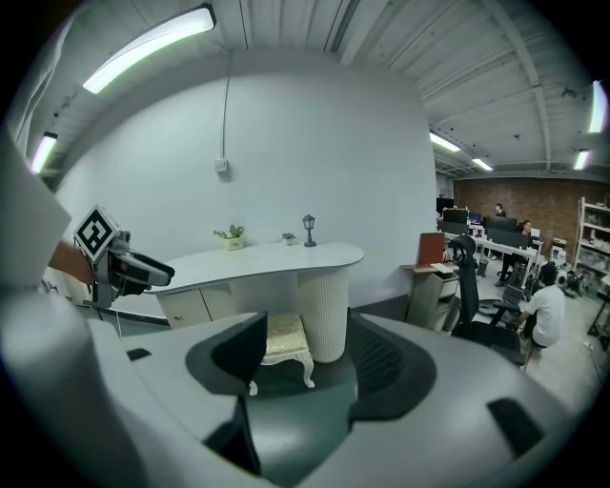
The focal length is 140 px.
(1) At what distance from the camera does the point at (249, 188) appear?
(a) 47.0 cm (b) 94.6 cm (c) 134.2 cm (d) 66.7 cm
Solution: b
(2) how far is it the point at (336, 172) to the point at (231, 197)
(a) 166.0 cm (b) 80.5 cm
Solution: b
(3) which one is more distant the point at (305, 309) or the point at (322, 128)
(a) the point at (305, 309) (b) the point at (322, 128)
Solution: b
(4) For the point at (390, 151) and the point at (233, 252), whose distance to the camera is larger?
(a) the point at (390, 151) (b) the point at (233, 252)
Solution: a
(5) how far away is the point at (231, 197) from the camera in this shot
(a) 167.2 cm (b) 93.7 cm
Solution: b
